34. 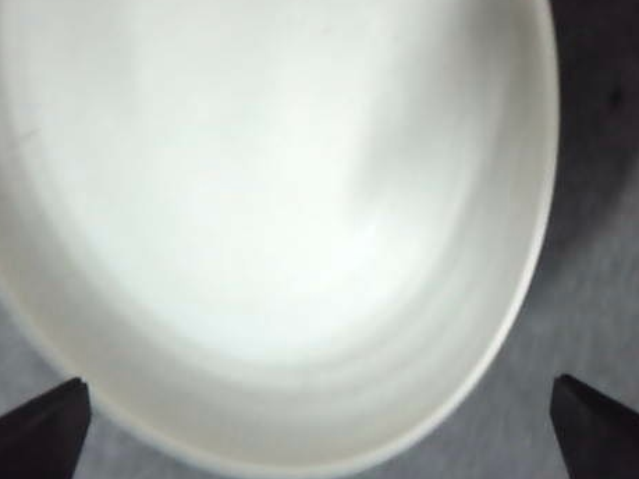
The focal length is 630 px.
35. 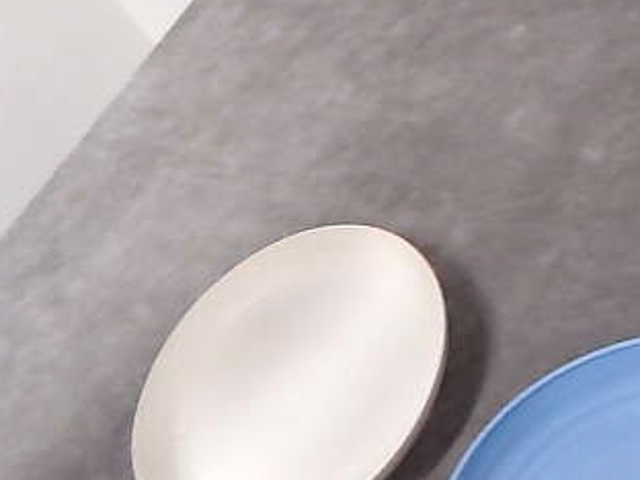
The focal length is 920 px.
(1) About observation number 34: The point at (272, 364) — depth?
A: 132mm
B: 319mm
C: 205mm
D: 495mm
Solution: C
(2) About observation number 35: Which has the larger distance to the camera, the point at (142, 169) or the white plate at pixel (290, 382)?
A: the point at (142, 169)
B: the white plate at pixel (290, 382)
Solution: A
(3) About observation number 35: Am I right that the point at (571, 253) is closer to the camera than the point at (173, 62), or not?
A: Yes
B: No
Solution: A
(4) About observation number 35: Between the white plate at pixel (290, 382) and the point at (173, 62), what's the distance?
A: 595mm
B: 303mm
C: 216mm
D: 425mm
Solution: D
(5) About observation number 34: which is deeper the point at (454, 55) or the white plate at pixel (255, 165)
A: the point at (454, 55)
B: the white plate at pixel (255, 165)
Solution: B
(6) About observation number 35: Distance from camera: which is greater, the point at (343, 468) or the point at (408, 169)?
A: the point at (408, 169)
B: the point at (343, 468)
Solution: A
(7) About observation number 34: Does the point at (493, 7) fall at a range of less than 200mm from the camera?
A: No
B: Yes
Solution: B
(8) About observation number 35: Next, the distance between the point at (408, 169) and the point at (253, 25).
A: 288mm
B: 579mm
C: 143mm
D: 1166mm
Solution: A
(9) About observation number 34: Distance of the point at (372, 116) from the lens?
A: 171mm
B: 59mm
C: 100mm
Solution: A
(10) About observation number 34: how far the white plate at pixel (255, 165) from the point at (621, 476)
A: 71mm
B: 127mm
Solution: B
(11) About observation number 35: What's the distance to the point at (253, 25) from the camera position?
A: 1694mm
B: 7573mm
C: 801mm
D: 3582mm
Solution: C
